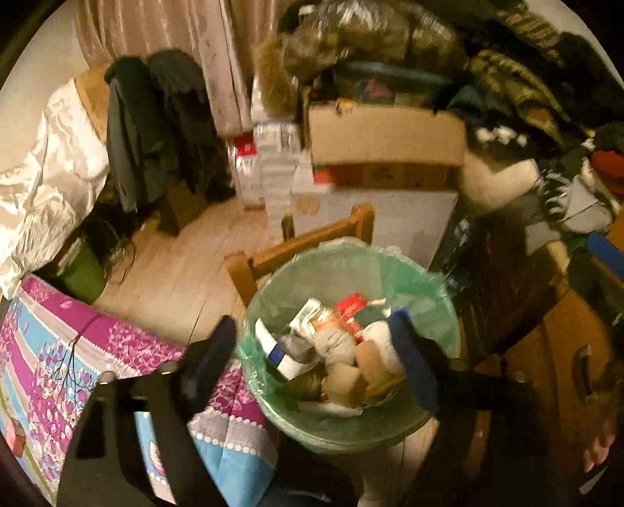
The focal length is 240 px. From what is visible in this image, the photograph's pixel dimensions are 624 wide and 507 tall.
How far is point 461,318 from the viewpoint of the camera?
766mm

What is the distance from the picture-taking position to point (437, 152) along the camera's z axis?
46.5 cm

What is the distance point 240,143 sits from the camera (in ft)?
3.533

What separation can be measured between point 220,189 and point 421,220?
1209 millimetres

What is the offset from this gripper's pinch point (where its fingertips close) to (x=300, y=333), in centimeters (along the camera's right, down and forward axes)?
(-2.0, 6.9, 18.9)

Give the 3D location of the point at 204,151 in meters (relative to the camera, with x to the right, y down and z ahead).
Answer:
(-0.546, -0.530, 1.016)

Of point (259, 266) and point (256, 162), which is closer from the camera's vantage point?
point (259, 266)

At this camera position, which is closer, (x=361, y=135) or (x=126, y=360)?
(x=126, y=360)

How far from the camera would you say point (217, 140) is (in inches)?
39.85

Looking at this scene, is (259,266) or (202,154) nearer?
(259,266)

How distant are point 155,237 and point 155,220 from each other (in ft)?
0.645

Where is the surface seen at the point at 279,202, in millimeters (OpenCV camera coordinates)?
(-150, -237, 1004)

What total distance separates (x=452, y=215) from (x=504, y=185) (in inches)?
8.27

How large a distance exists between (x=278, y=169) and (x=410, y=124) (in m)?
0.567

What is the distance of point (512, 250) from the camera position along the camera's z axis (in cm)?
53.0

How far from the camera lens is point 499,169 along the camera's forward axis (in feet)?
1.462

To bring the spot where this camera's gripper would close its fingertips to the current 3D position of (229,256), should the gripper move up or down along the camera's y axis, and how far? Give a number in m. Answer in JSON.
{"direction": "up", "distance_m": 0.036}

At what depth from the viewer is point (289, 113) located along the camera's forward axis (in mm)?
720

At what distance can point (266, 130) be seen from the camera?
0.771 meters

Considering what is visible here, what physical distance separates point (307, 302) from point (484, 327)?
64.0 centimetres

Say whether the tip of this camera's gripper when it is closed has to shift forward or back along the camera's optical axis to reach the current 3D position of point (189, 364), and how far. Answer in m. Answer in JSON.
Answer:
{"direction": "back", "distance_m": 0.058}

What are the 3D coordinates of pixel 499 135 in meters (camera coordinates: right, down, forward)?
(0.444, -0.294, 0.389)

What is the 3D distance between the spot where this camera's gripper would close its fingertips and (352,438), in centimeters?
14.7

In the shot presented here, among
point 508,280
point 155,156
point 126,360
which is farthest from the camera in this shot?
point 155,156

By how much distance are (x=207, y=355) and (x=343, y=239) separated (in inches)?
11.99

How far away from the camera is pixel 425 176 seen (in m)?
0.602

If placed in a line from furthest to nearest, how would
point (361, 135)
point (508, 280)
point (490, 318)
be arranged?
point (490, 318)
point (508, 280)
point (361, 135)
